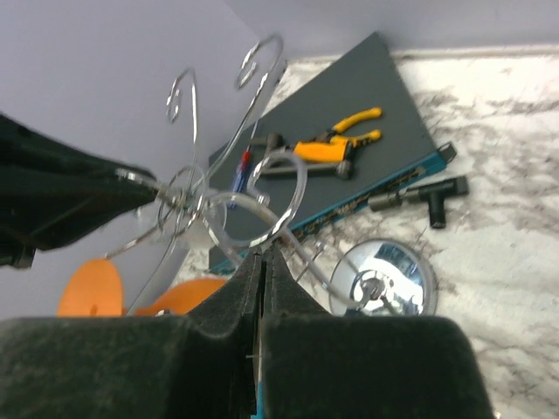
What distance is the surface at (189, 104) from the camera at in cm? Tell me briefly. I'd estimate 74.9cm.
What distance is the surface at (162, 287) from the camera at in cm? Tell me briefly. I'd estimate 83.0cm.
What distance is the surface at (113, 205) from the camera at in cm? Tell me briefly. I'd estimate 22.9cm.
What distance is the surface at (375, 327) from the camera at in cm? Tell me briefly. I'd estimate 3.4cm.
